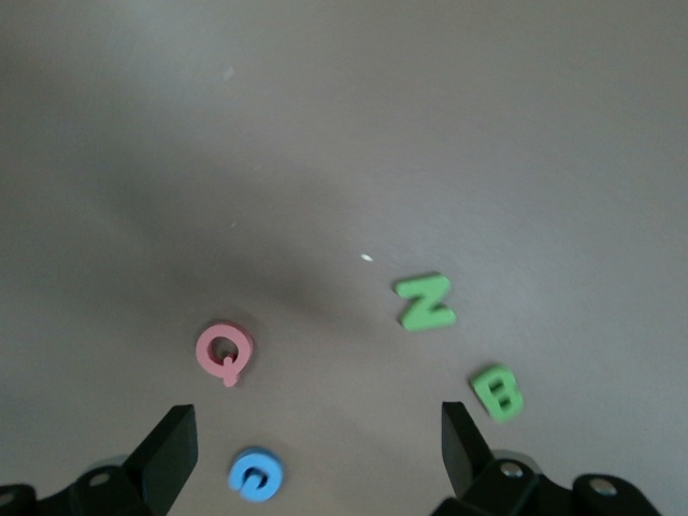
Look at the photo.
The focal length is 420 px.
Q1. Let me know whether the blue letter at (255, 473) is farther from the camera than 10 centimetres.
A1. yes

Q2. Let me know whether the spot at (131, 226) is farther from the camera than 42 centimetres.
A2. no

Q3. Let me know whether the spot at (172, 258) is farther from the camera than 20 centimetres.
A3. yes

Q4. Let me know whether the spot at (361, 355) is farther from the camera than 54 centimetres.
A4. no

Q5. Let me know whether the spot at (208, 378) is farther from the camera than 50 centimetres.
A5. no

Q6. Let me know whether the spot at (395, 152) is farther from the camera than 10 centimetres.
A6. yes

Q7. From this vantage point, how far off is the spot at (514, 258)?
A7. The spot at (514, 258) appears at a camera distance of 25.6 centimetres.

Q8. What is the depth value of the spot at (554, 263)?
A8. In this image, the depth of the spot at (554, 263) is roughly 25.7 centimetres.

